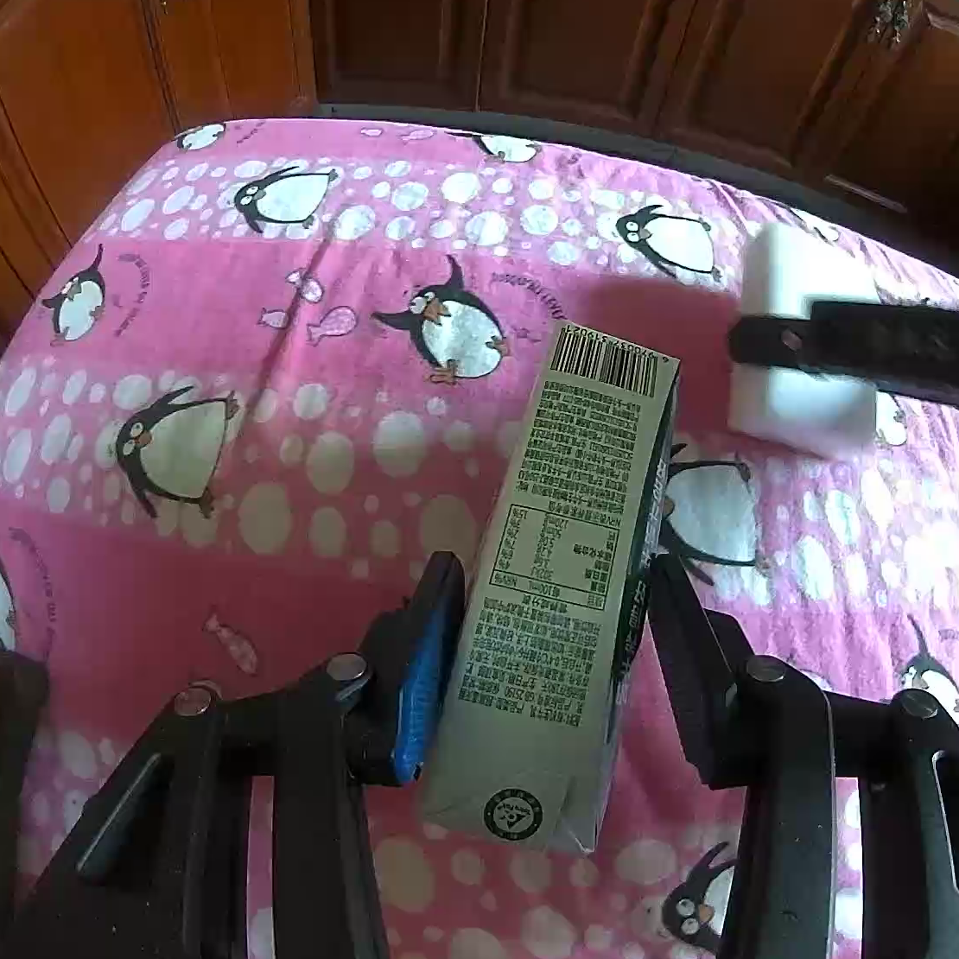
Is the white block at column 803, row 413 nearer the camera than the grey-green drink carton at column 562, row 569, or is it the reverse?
the grey-green drink carton
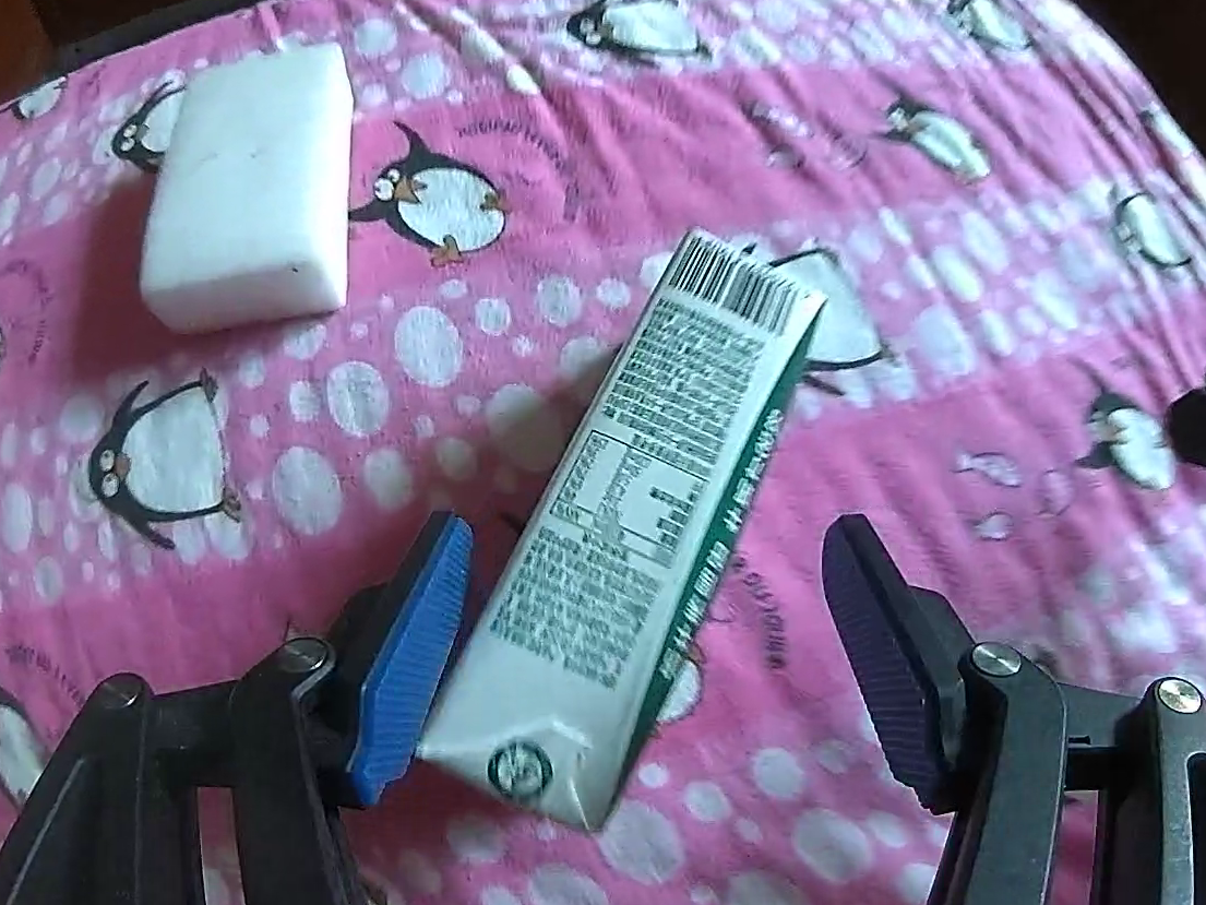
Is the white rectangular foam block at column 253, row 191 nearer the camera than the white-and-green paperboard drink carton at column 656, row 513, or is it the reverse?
the white-and-green paperboard drink carton
